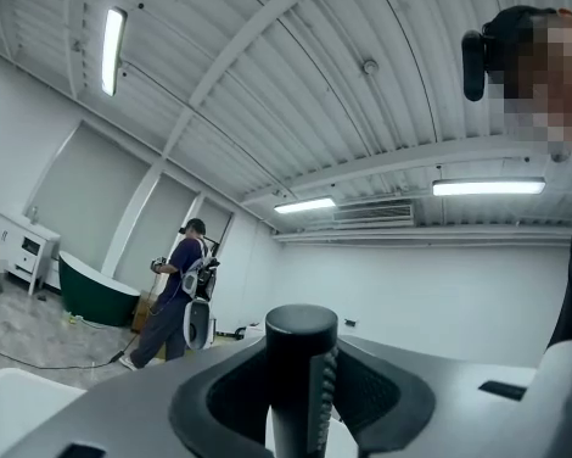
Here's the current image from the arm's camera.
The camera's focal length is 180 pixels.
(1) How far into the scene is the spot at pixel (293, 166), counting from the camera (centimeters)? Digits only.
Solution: 257.4
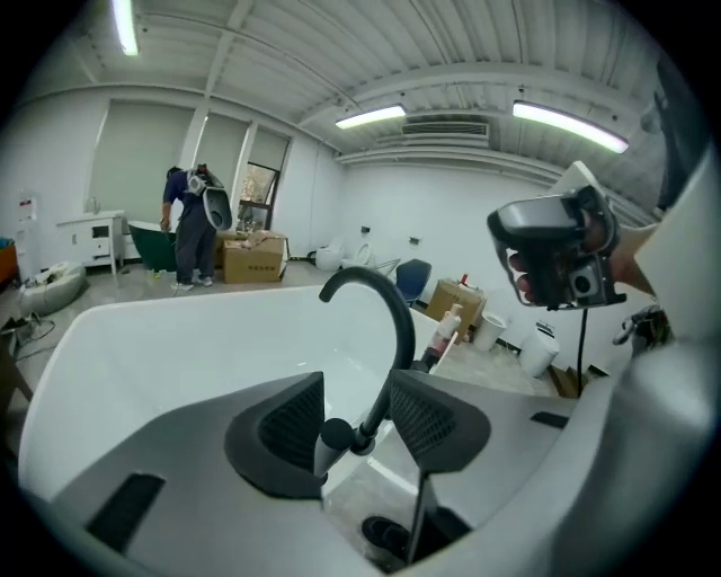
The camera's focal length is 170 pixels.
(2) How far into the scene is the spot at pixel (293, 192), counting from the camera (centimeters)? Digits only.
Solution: 316.4
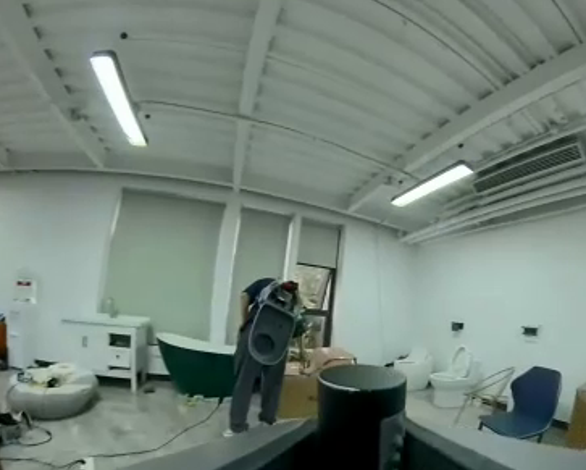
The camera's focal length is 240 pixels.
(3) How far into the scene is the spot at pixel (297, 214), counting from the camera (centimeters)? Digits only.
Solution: 395.3
